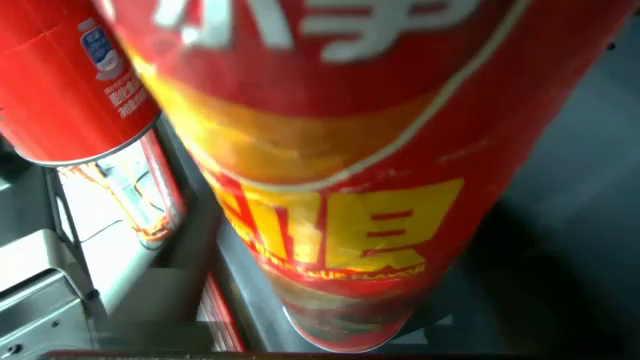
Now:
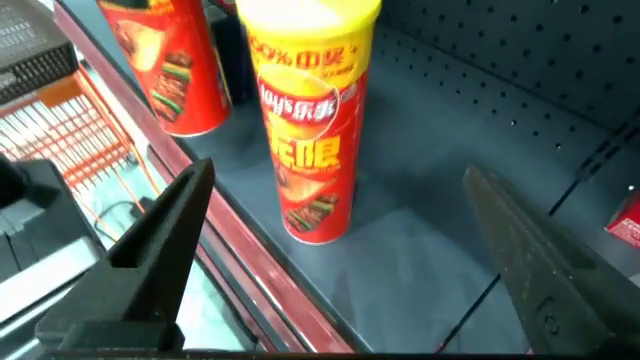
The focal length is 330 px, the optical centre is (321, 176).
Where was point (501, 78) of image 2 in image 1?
out of view
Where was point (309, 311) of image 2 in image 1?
out of view
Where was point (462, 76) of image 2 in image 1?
out of view
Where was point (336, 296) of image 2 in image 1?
out of view
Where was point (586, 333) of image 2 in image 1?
on the gripper
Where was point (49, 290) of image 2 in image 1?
out of view
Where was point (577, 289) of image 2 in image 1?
on the gripper
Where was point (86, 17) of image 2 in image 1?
out of view
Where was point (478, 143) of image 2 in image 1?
out of view
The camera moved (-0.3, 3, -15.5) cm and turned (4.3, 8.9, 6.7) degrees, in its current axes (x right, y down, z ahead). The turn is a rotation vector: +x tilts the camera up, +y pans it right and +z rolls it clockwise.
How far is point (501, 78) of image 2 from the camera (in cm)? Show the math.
Match in image 1: out of view, so can't triangulate
Depth by eye ≈ 36.1 cm
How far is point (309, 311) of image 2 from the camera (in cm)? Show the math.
Match in image 1: out of view, so can't triangulate
Depth by eye ≈ 27.6 cm
